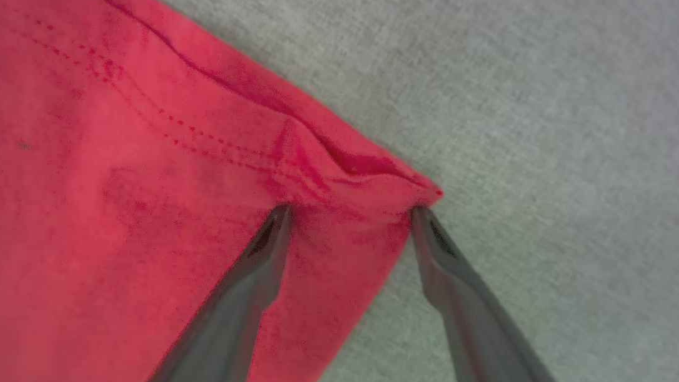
How far is the surface at (354, 103) from where the picture was taken, in meters? -> 0.090 m.
I want to know how far the surface at (453, 206) is from the camera. (Unit: meters) -> 0.097 m.
Estimate the distance from the camera to the surface at (489, 136). (Unit: meters) -> 0.093 m.
Is the surface at (217, 252) at less than 0.2 m from the camera? Reply YES or NO. -> YES.
Please tell me the depth of the surface at (422, 108) as seen from the camera. (Unit: meters) -> 0.091 m.
Distance of the surface at (406, 30) from the lens, in meters? -> 0.087 m.
Find the depth of the surface at (27, 147). (Unit: meters) -> 0.093 m.
